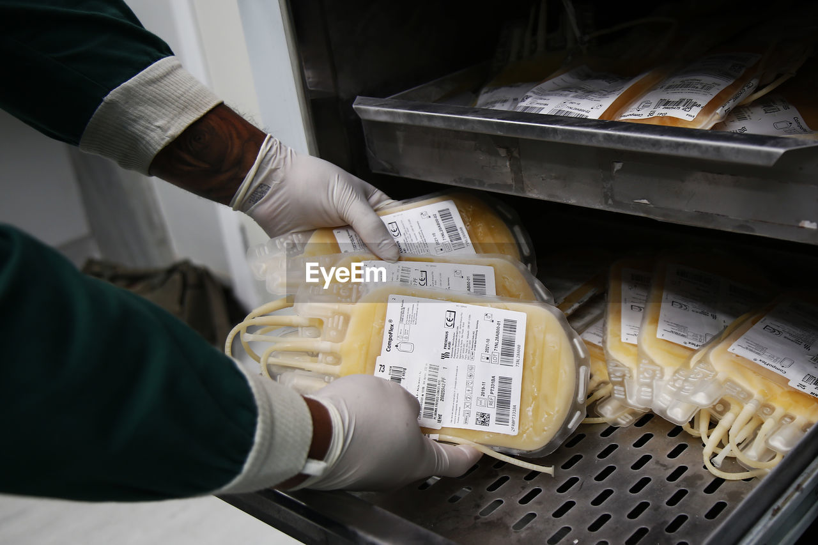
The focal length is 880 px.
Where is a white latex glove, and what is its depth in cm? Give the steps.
Pixel: (380, 439)
Endpoints: (310, 396), (464, 471)
Size in pixels = sqrt((464 - 310)^2 + (471 - 396)^2) = 171 px
True size ≈ 9.4 cm
Depth = focal length * true size / size in pixels = 880 * 9.4 / 171 = 48.4 cm
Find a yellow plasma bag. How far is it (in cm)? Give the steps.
Pixel: (437, 358)
Endpoints: (248, 316), (584, 392)
Size in pixels = sqrt((584 - 248)^2 + (392 - 316)^2) = 344 px
True size ≈ 20.9 cm
Depth = focal length * true size / size in pixels = 880 * 20.9 / 344 = 53.5 cm
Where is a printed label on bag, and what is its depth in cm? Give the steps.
Pixel: (456, 361)
Endpoints: (386, 314), (519, 404)
Size in pixels = sqrt((519 - 386)^2 + (404 - 314)^2) = 161 px
True size ≈ 9.6 cm
Depth = focal length * true size / size in pixels = 880 * 9.6 / 161 = 52.5 cm
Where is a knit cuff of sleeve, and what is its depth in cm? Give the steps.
Pixel: (146, 114)
Endpoints: (87, 151), (199, 81)
Size in pixels = sqrt((199 - 87)^2 + (151 - 81)^2) = 132 px
True size ≈ 8.8 cm
Depth = focal length * true size / size in pixels = 880 * 8.8 / 132 = 58.7 cm
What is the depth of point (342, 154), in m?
0.658
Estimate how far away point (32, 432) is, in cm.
35.9
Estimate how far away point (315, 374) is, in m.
0.554
